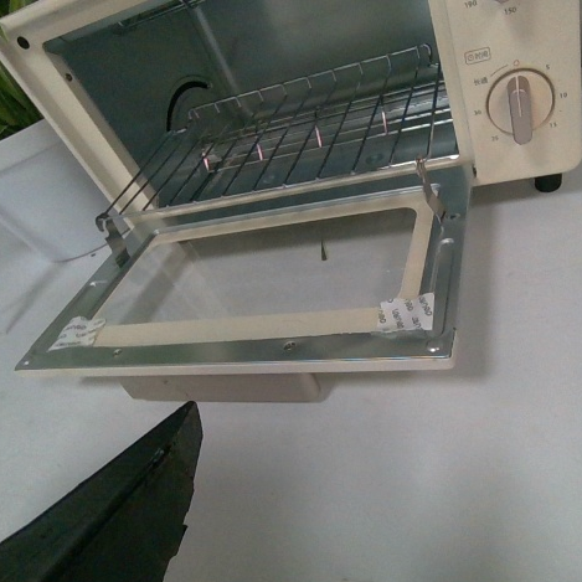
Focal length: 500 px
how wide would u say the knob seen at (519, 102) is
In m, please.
~0.037 metres.
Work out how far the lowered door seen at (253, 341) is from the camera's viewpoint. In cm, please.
~26.4 centimetres.
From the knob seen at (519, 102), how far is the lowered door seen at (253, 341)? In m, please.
~0.193 metres.
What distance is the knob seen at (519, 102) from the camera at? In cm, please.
~26.7 centimetres.
